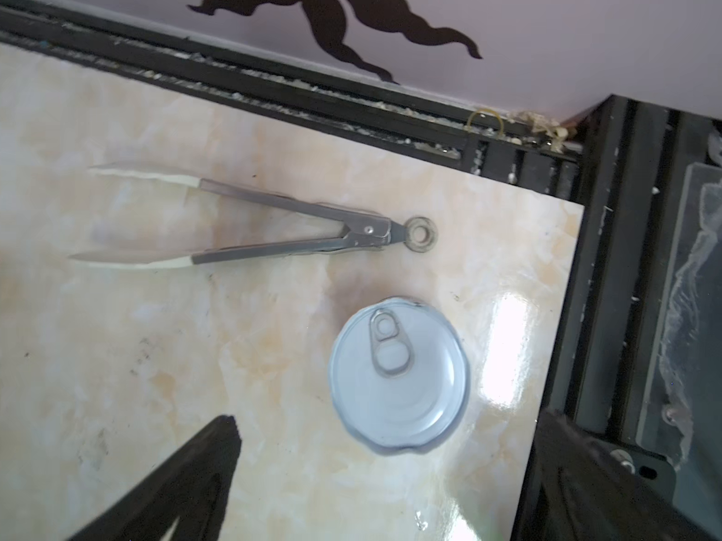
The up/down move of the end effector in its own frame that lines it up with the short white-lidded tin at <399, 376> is 0.040 metres down.
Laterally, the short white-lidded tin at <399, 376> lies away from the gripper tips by 0.008 metres to the right.
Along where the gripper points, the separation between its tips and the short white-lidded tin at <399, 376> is 0.055 metres.
